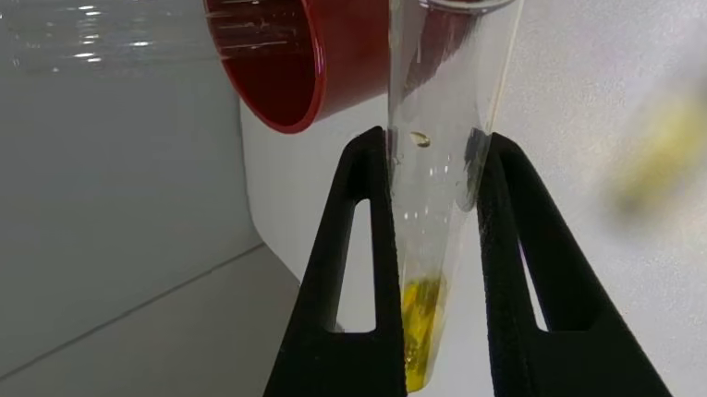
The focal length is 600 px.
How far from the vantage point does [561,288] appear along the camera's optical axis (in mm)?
91

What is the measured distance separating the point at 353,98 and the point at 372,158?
0.110m

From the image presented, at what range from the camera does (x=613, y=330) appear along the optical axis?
0.080m

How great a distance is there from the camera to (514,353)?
82mm

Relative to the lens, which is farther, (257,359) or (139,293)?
(257,359)

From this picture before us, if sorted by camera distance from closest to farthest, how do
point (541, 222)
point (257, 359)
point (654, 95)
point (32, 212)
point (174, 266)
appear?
point (541, 222), point (654, 95), point (32, 212), point (174, 266), point (257, 359)

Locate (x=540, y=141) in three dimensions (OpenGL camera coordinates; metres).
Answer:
(0.081, 0.025, -0.255)

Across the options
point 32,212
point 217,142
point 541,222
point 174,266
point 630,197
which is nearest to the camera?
point 541,222

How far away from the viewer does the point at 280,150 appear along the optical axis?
473mm

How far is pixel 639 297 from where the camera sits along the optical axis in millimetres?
247

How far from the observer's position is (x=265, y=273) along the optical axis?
656mm

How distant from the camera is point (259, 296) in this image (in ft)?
2.205

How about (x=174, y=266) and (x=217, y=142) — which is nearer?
(x=217, y=142)

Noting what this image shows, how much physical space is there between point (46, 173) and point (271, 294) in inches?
12.26

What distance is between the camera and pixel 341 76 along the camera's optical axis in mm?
207

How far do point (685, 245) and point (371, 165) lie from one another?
0.158m

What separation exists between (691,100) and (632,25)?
0.107ft

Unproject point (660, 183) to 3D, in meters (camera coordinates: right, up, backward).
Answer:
(0.115, 0.006, -0.217)

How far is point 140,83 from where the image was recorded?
1.423ft

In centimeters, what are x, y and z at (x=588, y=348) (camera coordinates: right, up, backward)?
(3.1, -2.0, -7.8)

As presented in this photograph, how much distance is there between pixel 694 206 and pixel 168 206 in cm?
41.6

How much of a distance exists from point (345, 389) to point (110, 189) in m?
0.434

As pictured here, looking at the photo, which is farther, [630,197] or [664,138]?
[630,197]
